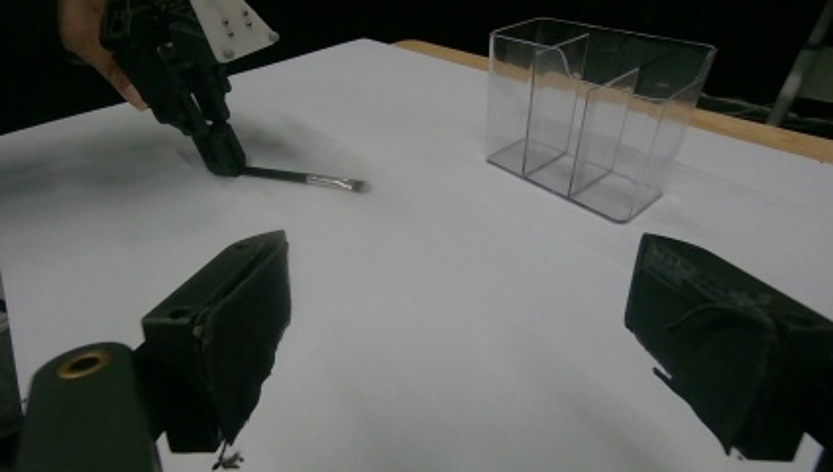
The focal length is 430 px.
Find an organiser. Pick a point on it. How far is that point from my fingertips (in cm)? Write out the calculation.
Where the fingertips would meet: pixel (449, 260), depth: about 11.2 cm
Organiser: pixel (594, 85), depth: about 25.4 cm
Forward = object depth - fingertip depth = 25.4 - 11.2 = 14.2 cm
Right of the fingertips: about 9.8 cm
Down from the fingertips: about -9.6 cm
Total distance = sqrt(forward^2 + right^2 + down^2) = sqrt(14.2^2 + 9.8^2 + (-9.6)^2) = 19.7 cm
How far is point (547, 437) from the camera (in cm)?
17.9
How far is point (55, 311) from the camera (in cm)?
25.1
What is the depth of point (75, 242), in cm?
30.1
